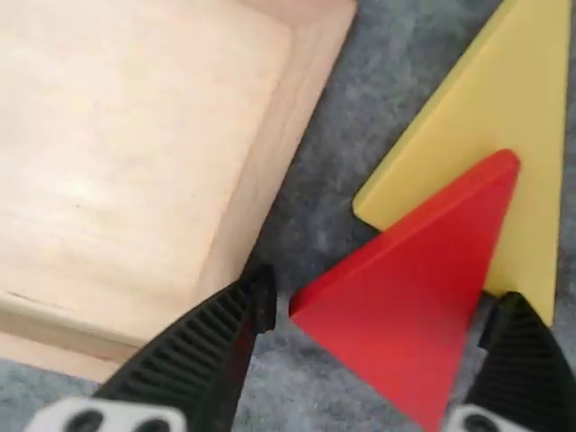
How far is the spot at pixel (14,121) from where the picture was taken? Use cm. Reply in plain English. In this image, the depth of the spot at pixel (14,121) is roughly 10.4 centimeters.
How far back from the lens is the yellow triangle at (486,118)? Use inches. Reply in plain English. The camera is separated from the yellow triangle at (486,118) by 3.8 inches.
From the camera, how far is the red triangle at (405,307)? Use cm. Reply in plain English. From the lens, the red triangle at (405,307) is about 10.9 centimeters away.
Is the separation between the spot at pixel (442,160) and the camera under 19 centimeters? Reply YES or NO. YES
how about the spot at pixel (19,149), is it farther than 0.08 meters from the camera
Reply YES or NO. YES
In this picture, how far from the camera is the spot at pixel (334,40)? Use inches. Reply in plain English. Relative to the camera, the spot at pixel (334,40) sits at a depth of 3.4 inches.
